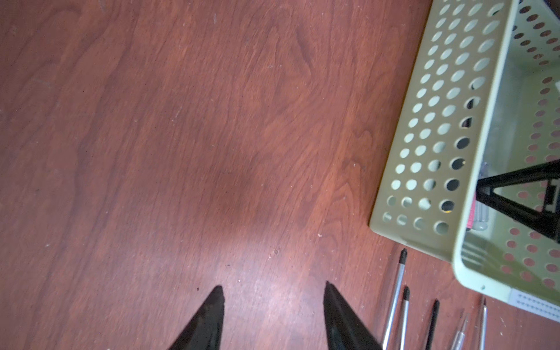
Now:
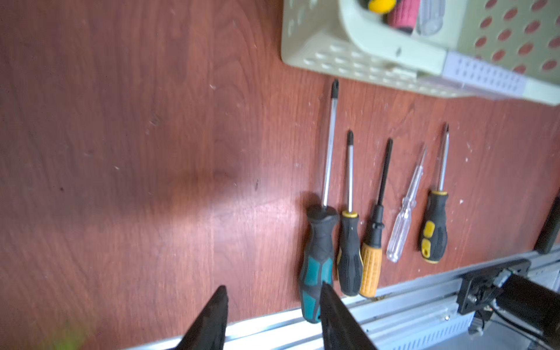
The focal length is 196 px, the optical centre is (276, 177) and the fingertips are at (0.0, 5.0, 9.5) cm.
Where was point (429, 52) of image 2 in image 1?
[500, 287]
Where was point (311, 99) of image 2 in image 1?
[382, 256]
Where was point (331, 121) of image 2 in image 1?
[397, 279]
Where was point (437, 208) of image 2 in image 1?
out of view
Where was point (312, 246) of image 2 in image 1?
out of view
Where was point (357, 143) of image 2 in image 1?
[411, 298]
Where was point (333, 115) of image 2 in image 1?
[400, 276]
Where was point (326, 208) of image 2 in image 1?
out of view
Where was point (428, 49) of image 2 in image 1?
[500, 286]
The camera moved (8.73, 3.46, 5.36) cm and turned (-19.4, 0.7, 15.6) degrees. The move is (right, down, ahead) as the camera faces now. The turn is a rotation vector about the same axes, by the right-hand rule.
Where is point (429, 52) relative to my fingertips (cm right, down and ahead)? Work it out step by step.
Match in image 1: (500, 287)
Lens distortion: small, but non-square pixels can throw off triangulation
Depth ≈ 9.1 cm
Right of the camera ≈ 7.1 cm
Down from the camera ≈ -5.5 cm
Offset = (right, down, depth) - fingertips = (7.1, -5.5, 9.1) - (0.0, 5.0, 9.5) = (7.1, -10.5, -0.4) cm
Between the fingers? no
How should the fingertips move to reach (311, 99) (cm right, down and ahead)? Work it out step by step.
Match in image 1: (382, 256)
Lens distortion: small
Without the rotation = (382, 256) rotated by (19.4, -0.7, -15.6) degrees = (381, 158)
Disparity in x = 381 - 311 = 70 px
Pixels from centre = 381 - 276 = 105 px
Depth = (focal length × move right - pixels from centre × move ahead) / disparity = (196 × 8.73 - 105 × 5.36) / 70 = (1711.08 - 562.8) / 70 = 1148.28 / 70 = 16.4 cm
Right of the camera ≈ 2.9 cm
Down from the camera ≈ -6.2 cm
Offset = (right, down, depth) - fingertips = (2.9, -6.2, 16.4) - (0.0, 5.0, 9.5) = (2.9, -11.2, 6.9) cm
Between the fingers? no
